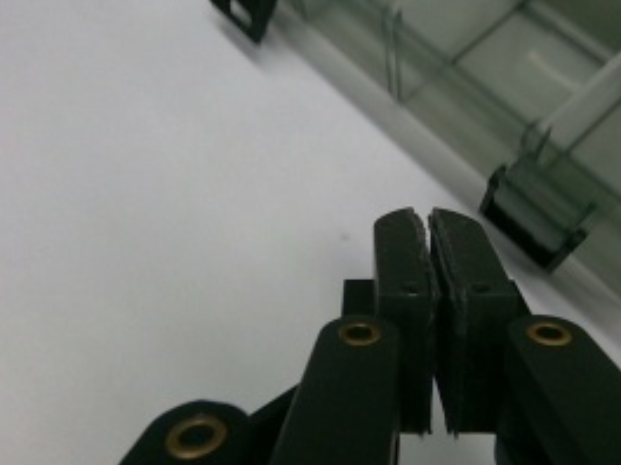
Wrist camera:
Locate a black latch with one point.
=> (532, 224)
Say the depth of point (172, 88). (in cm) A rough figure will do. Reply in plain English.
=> Point (172, 88) appears at a camera distance of 18 centimeters.
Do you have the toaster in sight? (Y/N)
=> N.
